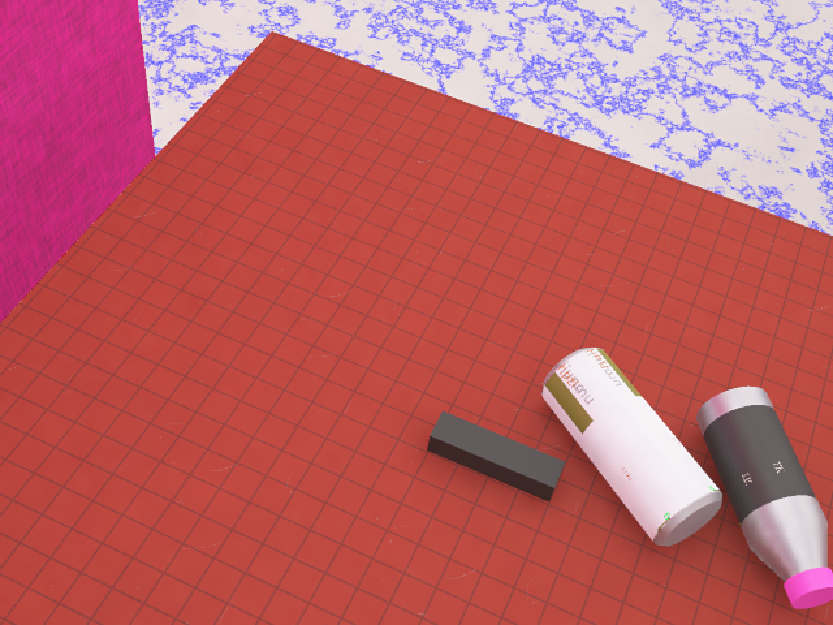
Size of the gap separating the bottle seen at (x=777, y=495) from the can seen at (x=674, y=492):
1.1 cm
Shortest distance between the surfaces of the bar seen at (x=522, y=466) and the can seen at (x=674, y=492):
1.6 cm
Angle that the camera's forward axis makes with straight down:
40 degrees
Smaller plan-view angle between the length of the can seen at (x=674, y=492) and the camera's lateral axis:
59 degrees
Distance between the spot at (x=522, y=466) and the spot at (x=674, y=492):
9.9 cm
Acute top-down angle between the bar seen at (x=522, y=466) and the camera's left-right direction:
23 degrees
